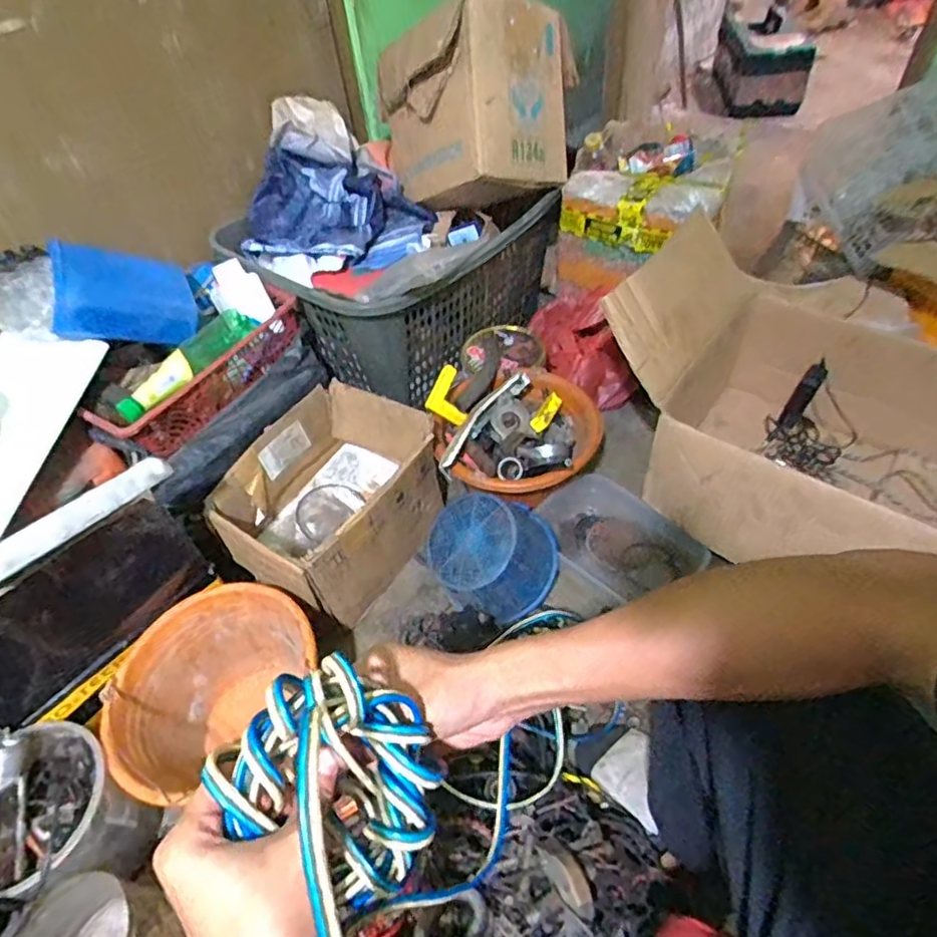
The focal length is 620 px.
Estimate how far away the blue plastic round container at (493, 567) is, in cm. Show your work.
Edges: (433, 523), (552, 588)
True size ≈ 19.8 cm
Apparent size = sqrt((552 - 433)^2 + (588 - 523)^2) = 136 px
Depth = focal length * true size / apparent size = 620 * 19.8 / 136 = 90.3 cm
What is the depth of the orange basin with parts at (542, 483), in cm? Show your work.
Edges: (569, 381), (486, 492)
True size ≈ 21.7 cm
Apparent size = sqrt((569 - 486)^2 + (492 - 381)^2) = 139 px
Depth = focal length * true size / apparent size = 620 * 21.7 / 139 = 96.8 cm
